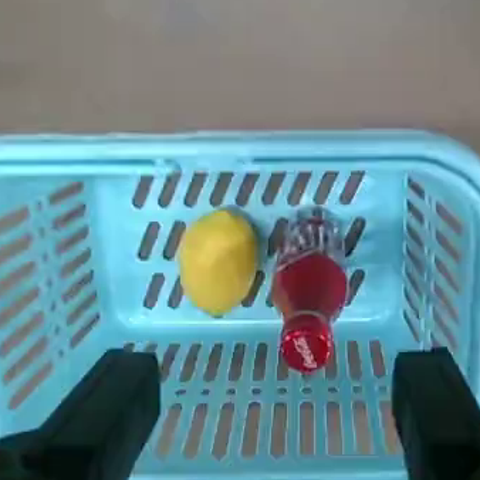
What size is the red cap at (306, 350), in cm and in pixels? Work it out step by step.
True size ≈ 3.1 cm
Endpoints: (306, 313), (306, 372)
Apparent size = 372 − 313 = 59 px
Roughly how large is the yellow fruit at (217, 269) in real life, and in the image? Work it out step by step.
True size ≈ 8.4 cm
Endpoints: (217, 210), (217, 315)
Apparent size = 315 − 210 = 105 px
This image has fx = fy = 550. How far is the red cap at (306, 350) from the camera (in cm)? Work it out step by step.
Depth = focal length × true size / apparent size = 550 × 3.1 / 59 = 28.9 cm
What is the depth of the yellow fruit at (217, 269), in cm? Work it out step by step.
Depth = focal length × true size / apparent size = 550 × 8.4 / 105 = 44.0 cm
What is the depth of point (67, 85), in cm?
44.3
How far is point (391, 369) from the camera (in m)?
0.440
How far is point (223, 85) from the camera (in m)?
0.443
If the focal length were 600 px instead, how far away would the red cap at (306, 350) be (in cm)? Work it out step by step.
Depth = focal length × true size / apparent size = 600 × 3.1 / 59 = 31.5 cm
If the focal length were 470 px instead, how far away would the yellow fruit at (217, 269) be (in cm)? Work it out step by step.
Depth = focal length × true size / apparent size = 470 × 8.4 / 105 = 37.6 cm
